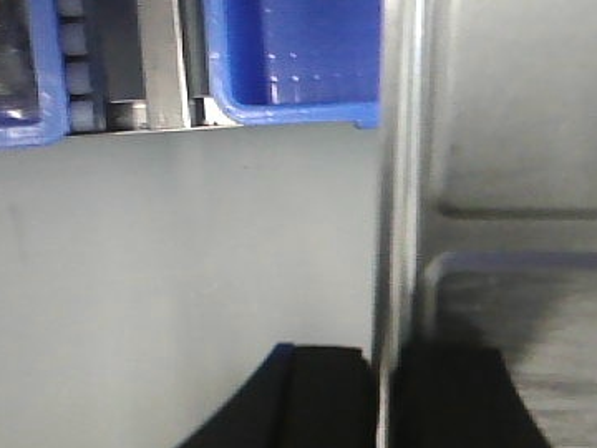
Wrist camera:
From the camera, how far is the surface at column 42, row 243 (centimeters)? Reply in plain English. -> The camera is separated from the surface at column 42, row 243 by 103.2cm.
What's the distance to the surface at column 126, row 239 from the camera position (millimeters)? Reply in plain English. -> The camera sees the surface at column 126, row 239 at a depth of 1030mm.
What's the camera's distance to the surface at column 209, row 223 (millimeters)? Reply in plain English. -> The surface at column 209, row 223 sits 1022mm from the camera.
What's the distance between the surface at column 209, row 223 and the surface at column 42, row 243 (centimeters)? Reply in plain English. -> The distance of the surface at column 209, row 223 from the surface at column 42, row 243 is about 20.1cm.
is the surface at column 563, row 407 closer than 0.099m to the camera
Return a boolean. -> false
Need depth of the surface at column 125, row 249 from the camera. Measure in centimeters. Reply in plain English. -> The estimated depth of the surface at column 125, row 249 from the camera is 103.3cm.
